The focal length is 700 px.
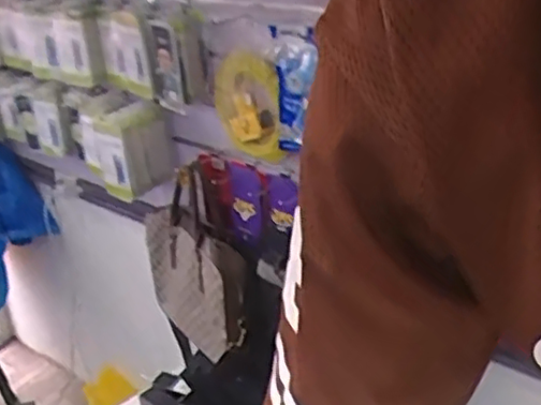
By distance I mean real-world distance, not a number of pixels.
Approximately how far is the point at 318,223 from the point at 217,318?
3.777 ft

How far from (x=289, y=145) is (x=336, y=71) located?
38.39 inches

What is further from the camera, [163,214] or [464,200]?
[163,214]

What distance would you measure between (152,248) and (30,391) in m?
1.162

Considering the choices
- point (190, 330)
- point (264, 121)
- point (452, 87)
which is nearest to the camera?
point (452, 87)

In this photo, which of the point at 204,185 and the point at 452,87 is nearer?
the point at 452,87

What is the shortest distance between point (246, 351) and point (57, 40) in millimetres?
768

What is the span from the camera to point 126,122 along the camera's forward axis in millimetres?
1484

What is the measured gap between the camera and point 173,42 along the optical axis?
4.258 ft

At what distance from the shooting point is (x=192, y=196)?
4.563 feet

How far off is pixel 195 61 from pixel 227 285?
0.430 m

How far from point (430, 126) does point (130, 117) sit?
1.303m

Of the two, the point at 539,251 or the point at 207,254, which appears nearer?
the point at 539,251

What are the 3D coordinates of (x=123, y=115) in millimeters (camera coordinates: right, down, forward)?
(-312, -187, 1506)

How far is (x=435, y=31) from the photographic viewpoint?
233 mm

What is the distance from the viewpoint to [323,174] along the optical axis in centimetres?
28.4

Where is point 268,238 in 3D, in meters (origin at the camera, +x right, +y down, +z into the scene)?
(-0.003, 0.068, 1.333)

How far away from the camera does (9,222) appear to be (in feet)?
6.978

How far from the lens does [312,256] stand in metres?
0.317

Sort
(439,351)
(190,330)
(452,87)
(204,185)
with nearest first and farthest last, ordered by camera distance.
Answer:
(452,87) → (439,351) → (204,185) → (190,330)

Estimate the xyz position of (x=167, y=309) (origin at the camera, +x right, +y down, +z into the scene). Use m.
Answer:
(-0.234, 0.244, 1.614)

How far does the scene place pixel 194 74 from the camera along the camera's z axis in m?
1.324

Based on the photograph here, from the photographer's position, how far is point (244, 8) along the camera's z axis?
1.292 metres
